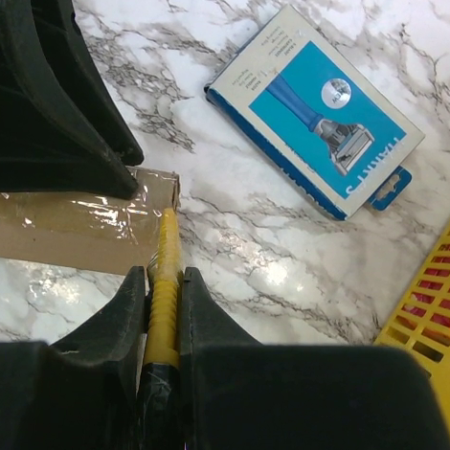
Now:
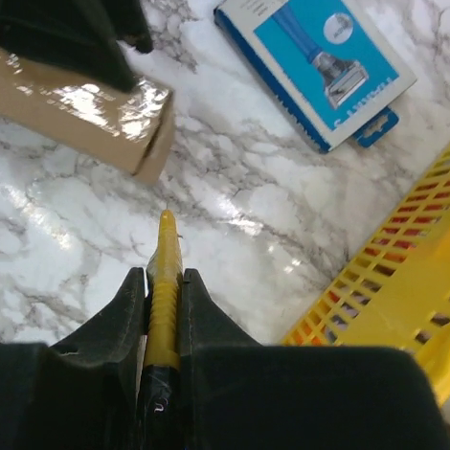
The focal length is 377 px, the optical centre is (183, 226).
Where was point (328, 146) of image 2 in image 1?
[344, 214]
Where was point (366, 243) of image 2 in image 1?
[396, 307]
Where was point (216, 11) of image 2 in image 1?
[208, 89]
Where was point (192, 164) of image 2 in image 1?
[201, 247]
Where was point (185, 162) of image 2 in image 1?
[193, 246]
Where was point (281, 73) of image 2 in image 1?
[284, 145]
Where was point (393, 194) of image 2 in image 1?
[416, 252]
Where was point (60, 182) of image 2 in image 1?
[62, 283]
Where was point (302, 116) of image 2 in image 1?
[310, 186]
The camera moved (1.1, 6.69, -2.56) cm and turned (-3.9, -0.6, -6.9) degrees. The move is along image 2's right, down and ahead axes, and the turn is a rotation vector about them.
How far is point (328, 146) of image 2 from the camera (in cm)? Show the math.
Same point in image 1: (344, 214)
Lens distortion: small
With the camera's turn undone = (344, 214) rotated by (3.9, 0.6, 6.9) degrees = (351, 208)
Shift in y = 208 − 146 = 62 px
Pixels from centre = 208 − 226 = -18 px
Depth = (focal length × move down − pixels from centre × move ahead) ÷ shift = (377 × 6.69 − (-18) × (-2.56)) ÷ 62 = (2522.13 − 46.08) ÷ 62 = 2476.05 ÷ 62 = 39.9 cm
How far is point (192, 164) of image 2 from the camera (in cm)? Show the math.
Same point in image 1: (201, 247)
Lens distortion: small
With the camera's turn undone = (201, 247) rotated by (3.9, 0.6, 6.9) degrees = (204, 224)
Shift in y = 224 − 164 = 60 px
Pixels from centre = 224 − 226 = -2 px
Depth = (focal length × move down − pixels from centre × move ahead) ÷ shift = (377 × 6.69 − (-2) × (-2.56)) ÷ 60 = (2522.13 − 5.12) ÷ 60 = 2517.01 ÷ 60 = 42.0 cm
